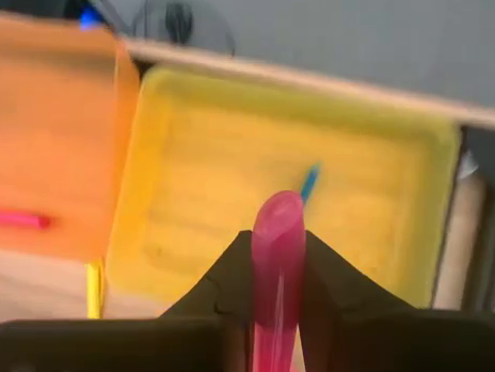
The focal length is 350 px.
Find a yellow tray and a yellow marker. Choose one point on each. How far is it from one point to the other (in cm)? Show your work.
Yellow tray: at (232, 137), depth ≈ 34.3 cm
Yellow marker: at (96, 266), depth ≈ 34.2 cm
Difference across the image ≈ 18.6 cm
Depth difference = 34.3 − 34.2 = 0.1 cm
Total distance = √(difference across the image² + depth difference²) = √(18.6² + 0.1²) = 18.6 cm
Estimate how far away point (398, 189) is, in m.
0.334
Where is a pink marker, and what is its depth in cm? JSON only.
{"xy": [13, 218], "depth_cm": 34.9}
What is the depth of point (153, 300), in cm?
34.2
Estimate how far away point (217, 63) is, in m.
0.346
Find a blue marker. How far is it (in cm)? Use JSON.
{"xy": [309, 182], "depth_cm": 33.2}
